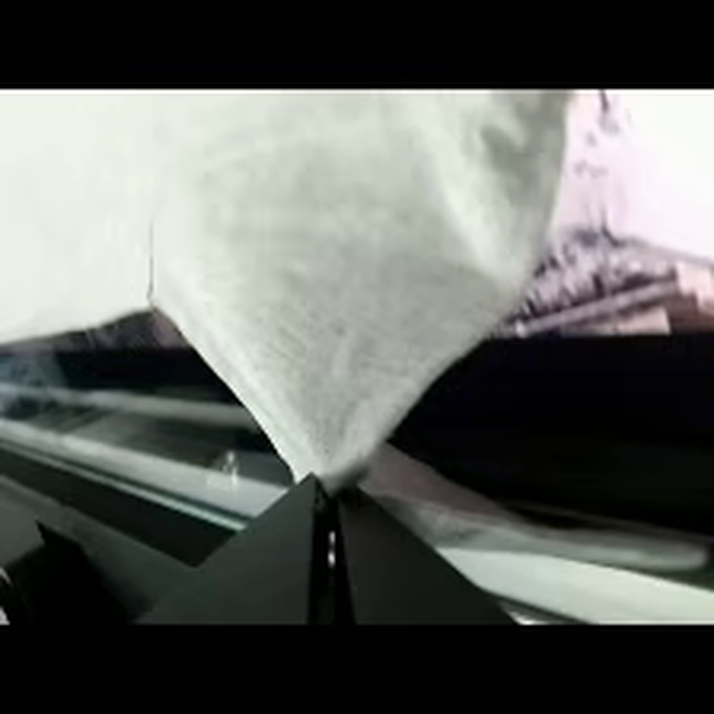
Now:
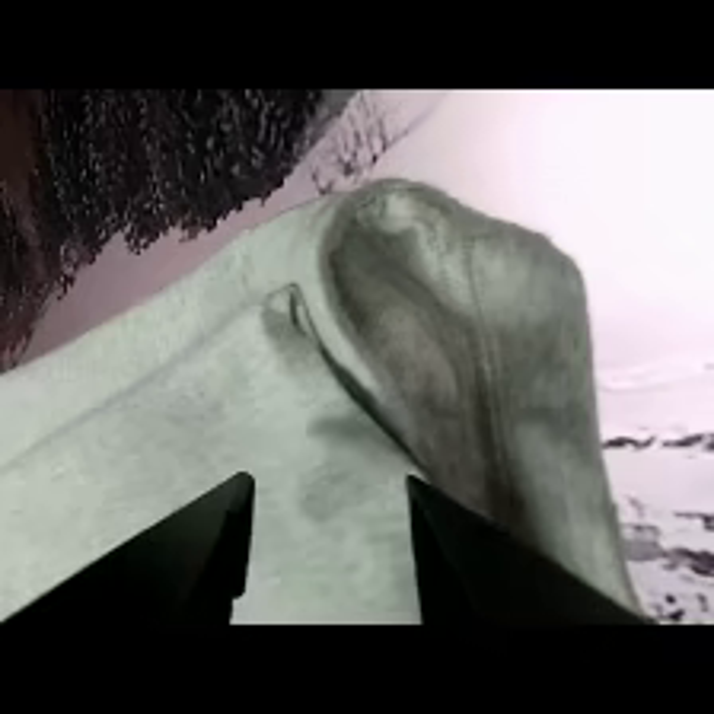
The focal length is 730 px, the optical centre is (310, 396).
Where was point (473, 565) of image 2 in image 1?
on the gripper
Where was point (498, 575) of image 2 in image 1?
on the gripper
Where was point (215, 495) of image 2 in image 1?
on the gripper
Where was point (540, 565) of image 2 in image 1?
on the gripper
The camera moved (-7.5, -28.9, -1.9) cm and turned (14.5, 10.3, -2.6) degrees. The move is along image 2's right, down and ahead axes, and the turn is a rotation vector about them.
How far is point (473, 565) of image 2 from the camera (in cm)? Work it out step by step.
Match in image 1: it moves with the camera, so can't triangulate
Depth ≈ 11.8 cm
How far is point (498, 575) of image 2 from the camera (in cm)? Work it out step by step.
Match in image 1: it moves with the camera, so can't triangulate
Depth ≈ 11.4 cm
